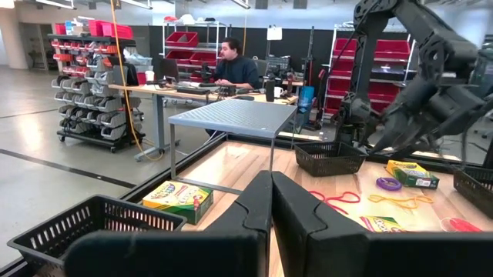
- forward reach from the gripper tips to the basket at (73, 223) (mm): 168
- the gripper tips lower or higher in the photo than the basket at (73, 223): higher
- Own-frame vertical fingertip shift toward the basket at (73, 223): down
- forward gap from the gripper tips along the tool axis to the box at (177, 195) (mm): 267
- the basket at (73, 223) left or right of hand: left
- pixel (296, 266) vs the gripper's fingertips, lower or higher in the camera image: lower
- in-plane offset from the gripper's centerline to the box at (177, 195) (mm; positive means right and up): (-131, -175)
